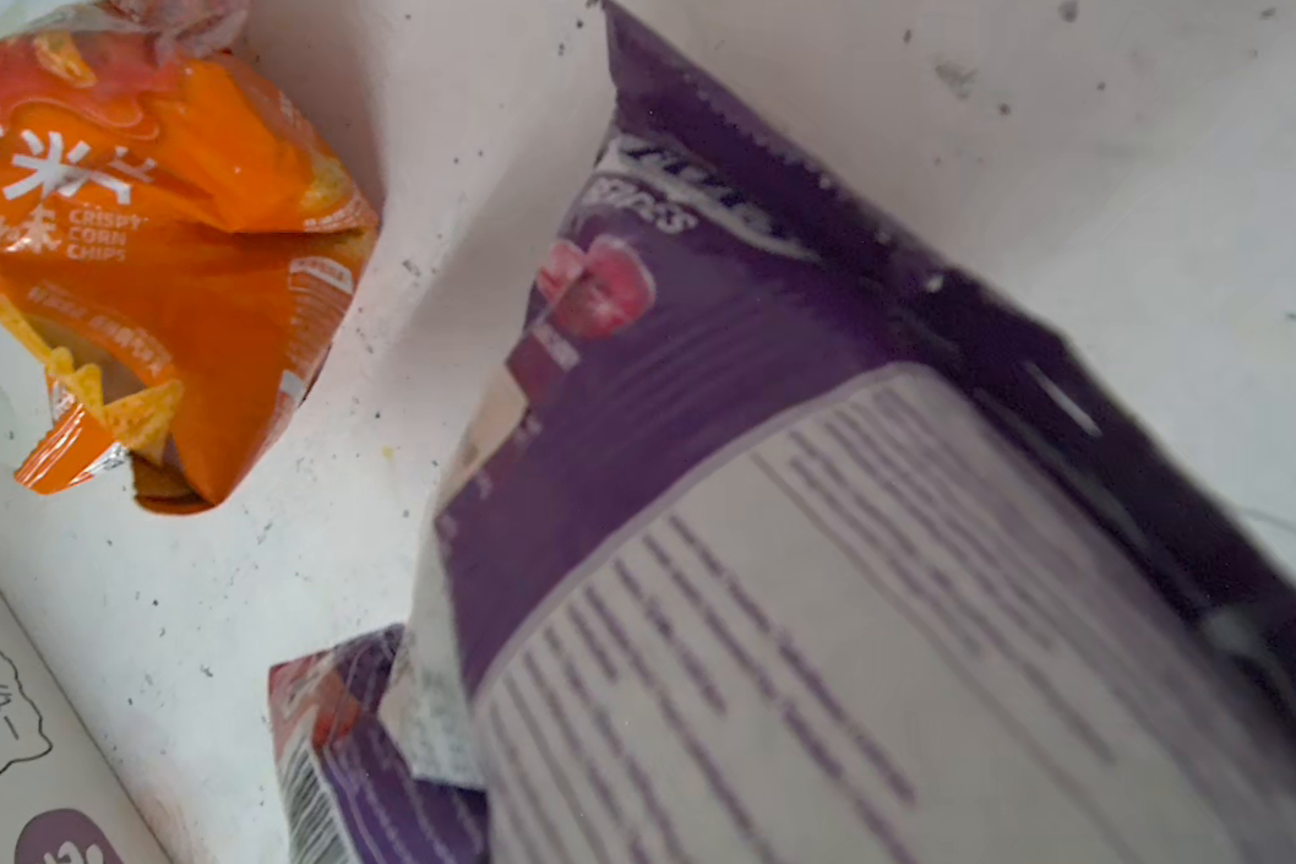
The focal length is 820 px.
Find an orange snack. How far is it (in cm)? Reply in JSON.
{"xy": [156, 226], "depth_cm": 17.5}
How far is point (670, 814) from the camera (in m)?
0.058
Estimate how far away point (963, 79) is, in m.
0.132
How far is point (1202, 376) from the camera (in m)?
0.123
